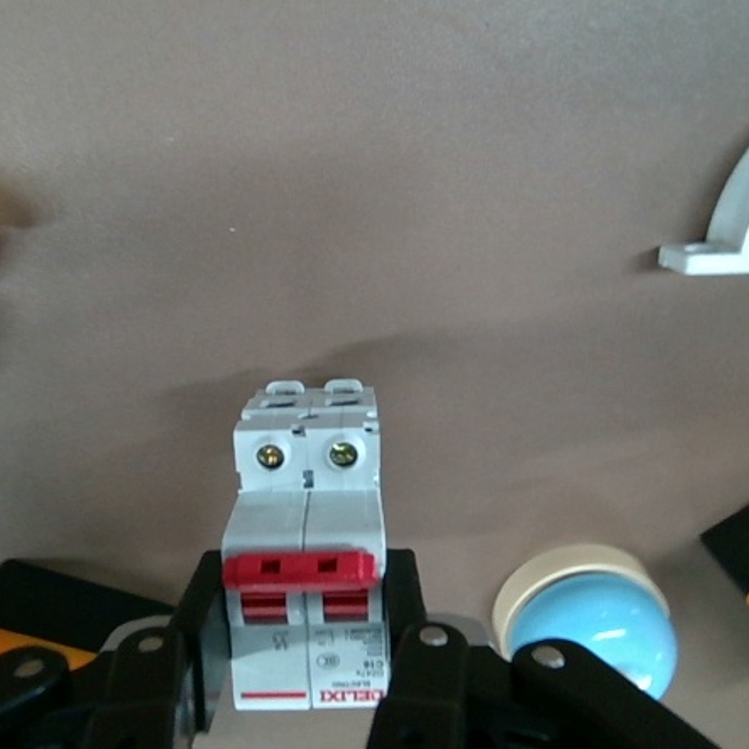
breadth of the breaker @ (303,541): 3.5cm
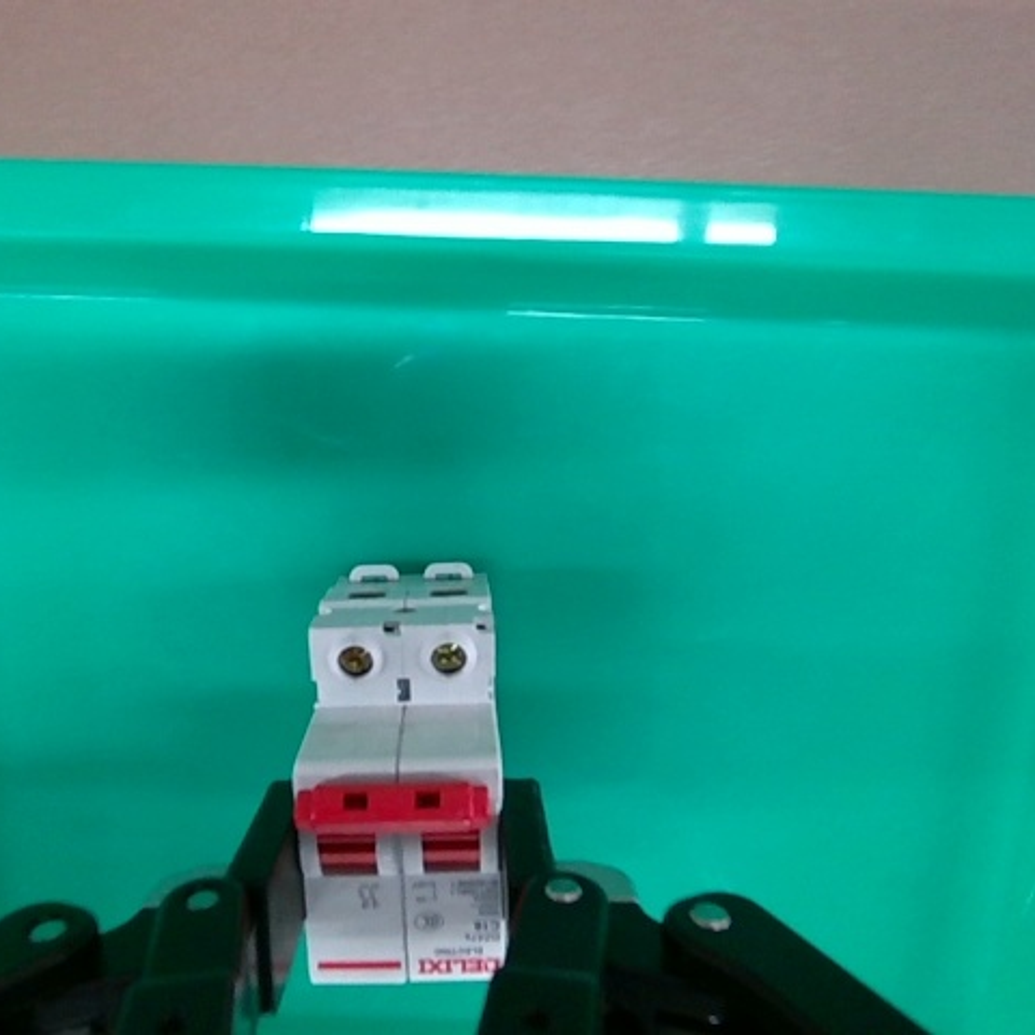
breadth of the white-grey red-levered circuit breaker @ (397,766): 3.5cm
